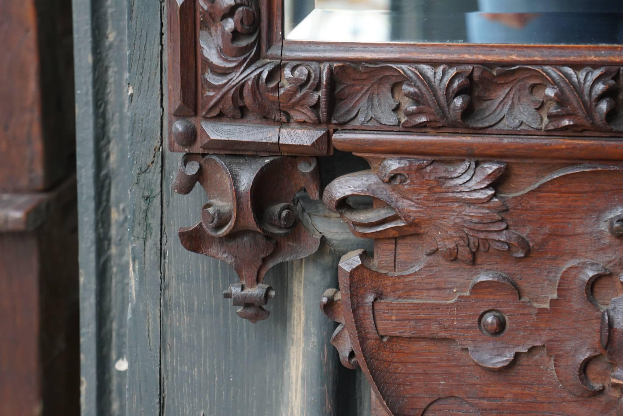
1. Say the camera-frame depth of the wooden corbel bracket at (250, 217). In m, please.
0.690 m
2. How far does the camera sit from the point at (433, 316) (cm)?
69.3 cm
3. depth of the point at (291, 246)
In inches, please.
28.4 in
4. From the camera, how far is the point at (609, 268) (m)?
0.669 m
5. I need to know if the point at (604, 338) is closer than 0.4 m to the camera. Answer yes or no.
no
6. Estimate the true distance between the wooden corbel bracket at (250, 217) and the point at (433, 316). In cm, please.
15.6 cm
